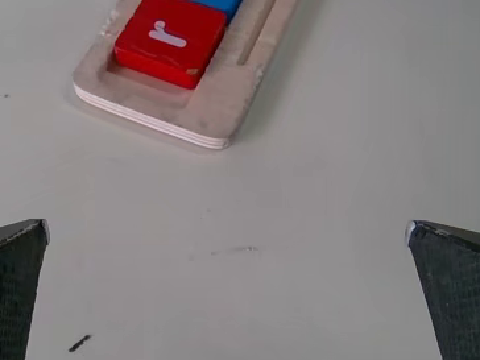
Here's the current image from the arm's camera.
Before I do anything, I need to know how wide the red block is. Tell me briefly.
=> Around 32 mm, I'd say.
How far off is the red block from whoever took this picture? Tell me briefly.
=> The depth is 180 mm.
